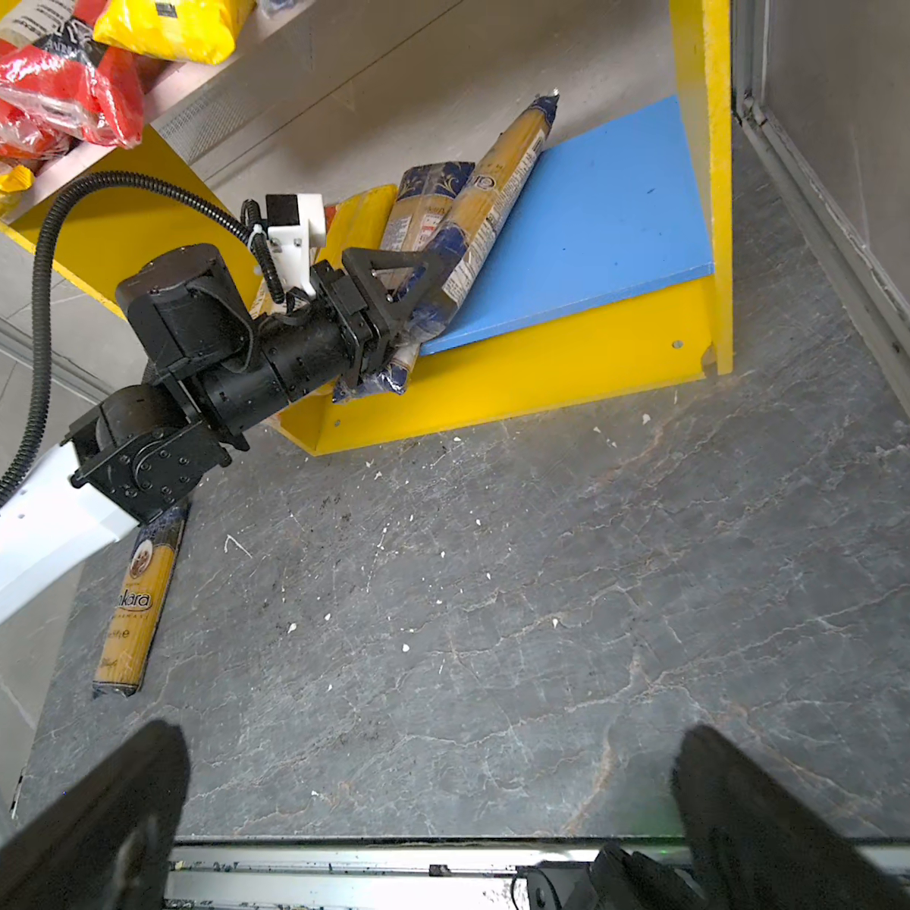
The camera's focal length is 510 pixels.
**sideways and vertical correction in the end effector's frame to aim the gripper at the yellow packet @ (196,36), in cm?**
left by 11.0, up by 14.6

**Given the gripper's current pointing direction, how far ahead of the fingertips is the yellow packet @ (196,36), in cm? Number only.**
24.6

